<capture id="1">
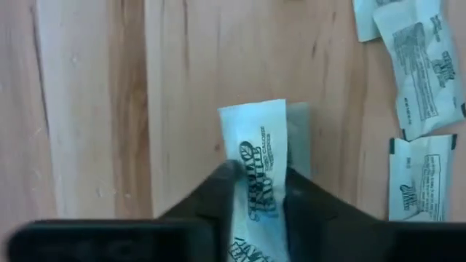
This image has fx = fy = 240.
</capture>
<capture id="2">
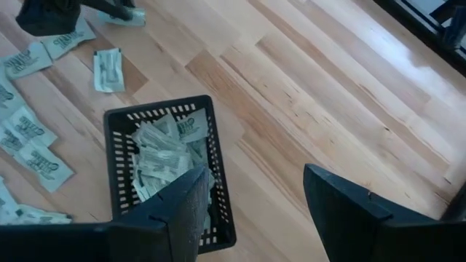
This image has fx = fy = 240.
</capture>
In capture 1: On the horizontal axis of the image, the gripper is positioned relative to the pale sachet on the left.
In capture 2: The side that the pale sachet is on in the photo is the left.
